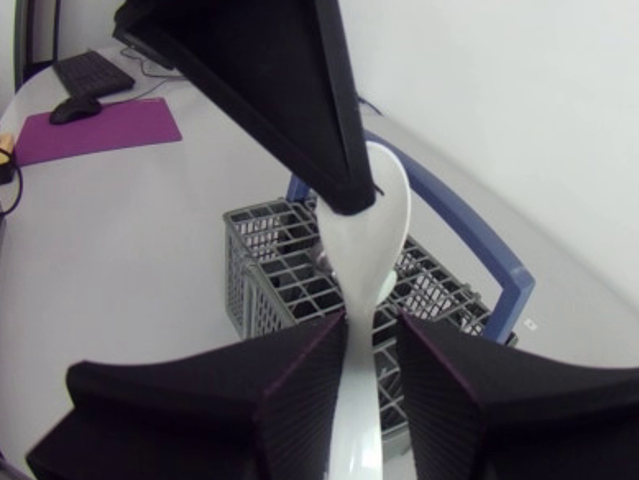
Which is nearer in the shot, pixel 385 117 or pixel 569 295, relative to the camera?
pixel 569 295

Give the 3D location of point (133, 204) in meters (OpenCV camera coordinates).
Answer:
(-0.263, -0.046, 0.480)

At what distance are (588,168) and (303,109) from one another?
0.69m

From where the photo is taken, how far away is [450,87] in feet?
2.57

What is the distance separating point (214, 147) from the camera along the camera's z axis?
2.135ft

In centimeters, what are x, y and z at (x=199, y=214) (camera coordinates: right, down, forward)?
(-16.5, -3.3, 49.3)

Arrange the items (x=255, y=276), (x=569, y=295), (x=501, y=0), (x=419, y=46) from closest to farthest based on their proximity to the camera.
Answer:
(x=255, y=276), (x=569, y=295), (x=501, y=0), (x=419, y=46)

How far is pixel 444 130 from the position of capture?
0.83 m

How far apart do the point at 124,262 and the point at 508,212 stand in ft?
2.23

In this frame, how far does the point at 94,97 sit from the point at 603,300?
115.4 cm

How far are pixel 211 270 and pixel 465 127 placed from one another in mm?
648

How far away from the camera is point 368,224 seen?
10.7 centimetres

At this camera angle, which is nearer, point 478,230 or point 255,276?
point 478,230

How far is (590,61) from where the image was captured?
0.49 metres

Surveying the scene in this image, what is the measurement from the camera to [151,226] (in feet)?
1.49

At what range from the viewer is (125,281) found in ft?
1.23

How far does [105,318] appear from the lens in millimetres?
333

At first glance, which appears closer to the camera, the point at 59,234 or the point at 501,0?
the point at 59,234

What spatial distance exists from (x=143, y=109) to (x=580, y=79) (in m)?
0.90

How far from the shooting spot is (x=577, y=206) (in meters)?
0.58

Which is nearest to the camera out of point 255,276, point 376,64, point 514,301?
point 514,301

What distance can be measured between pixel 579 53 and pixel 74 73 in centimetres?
122.5

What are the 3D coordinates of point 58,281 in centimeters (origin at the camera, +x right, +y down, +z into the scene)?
(-30.0, 5.0, 34.8)
